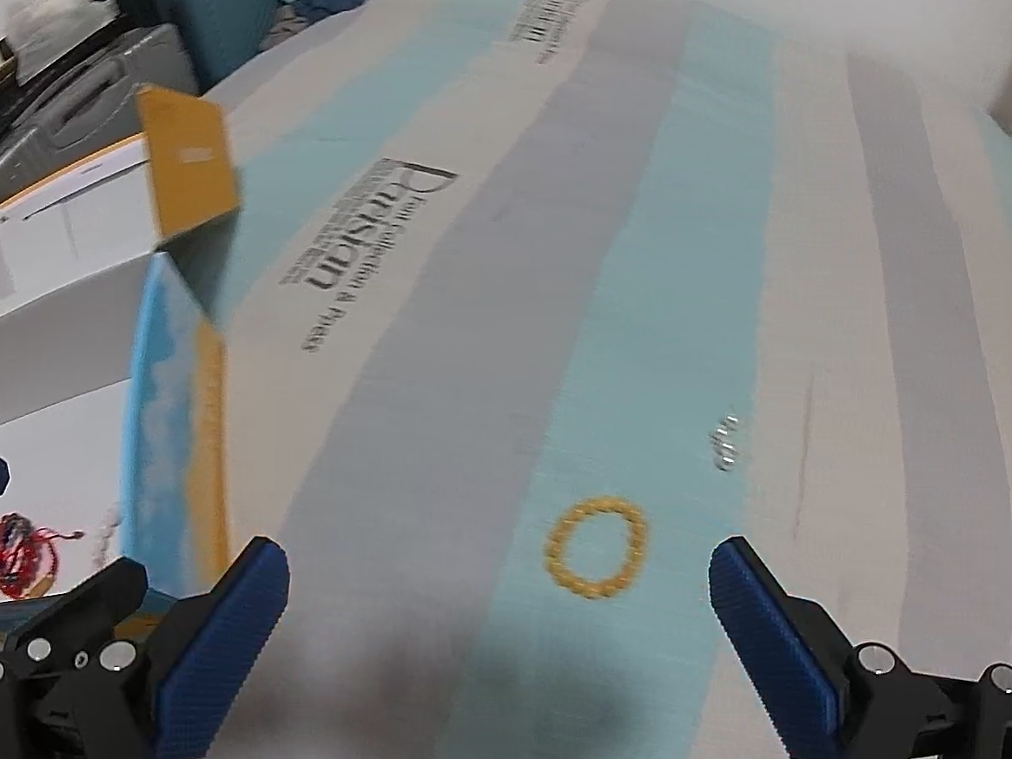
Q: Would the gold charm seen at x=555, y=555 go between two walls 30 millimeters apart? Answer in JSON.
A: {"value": false}
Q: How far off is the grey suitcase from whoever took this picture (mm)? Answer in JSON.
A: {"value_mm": 559}
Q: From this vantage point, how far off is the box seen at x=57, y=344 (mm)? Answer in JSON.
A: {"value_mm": 329}
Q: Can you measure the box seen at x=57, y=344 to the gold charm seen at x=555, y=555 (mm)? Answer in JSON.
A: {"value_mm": 427}
